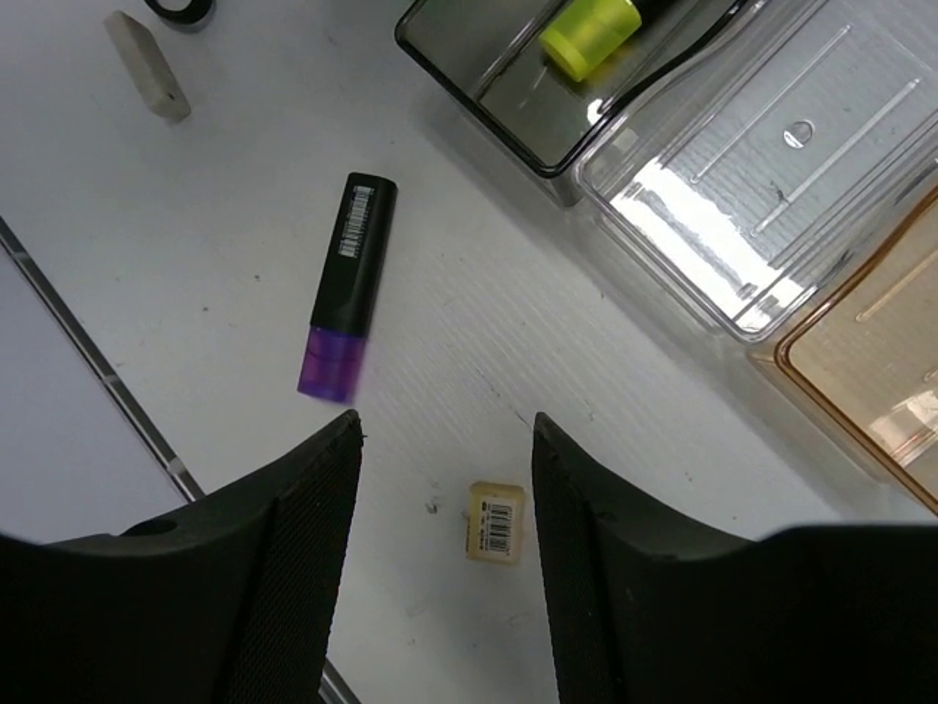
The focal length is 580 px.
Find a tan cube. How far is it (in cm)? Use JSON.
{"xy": [496, 519], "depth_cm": 24.7}
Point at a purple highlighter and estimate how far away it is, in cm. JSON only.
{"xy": [345, 286], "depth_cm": 26.1}
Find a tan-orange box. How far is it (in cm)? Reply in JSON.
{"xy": [880, 367], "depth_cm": 21.7}
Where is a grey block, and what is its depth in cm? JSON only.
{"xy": [147, 65], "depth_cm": 28.1}
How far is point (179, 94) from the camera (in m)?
0.293
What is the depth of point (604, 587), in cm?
6.6
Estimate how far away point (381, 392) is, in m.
0.273
